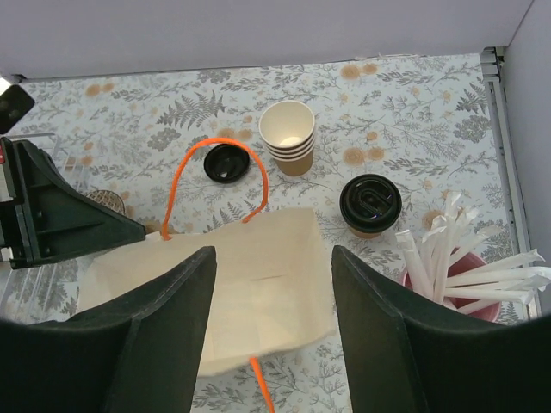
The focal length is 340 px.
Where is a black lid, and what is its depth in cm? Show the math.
Pixel: (370, 198)
Edge pixels: (340, 203), (401, 203)
Span in pixels = 401 - 340 = 61 px
Physical span: about 8.7 cm
Depth = focal length * physical span / span in pixels = 340 * 8.7 / 61 = 48.5 cm
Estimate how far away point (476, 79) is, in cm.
64.7
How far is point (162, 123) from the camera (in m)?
0.742
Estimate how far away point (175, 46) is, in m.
0.746
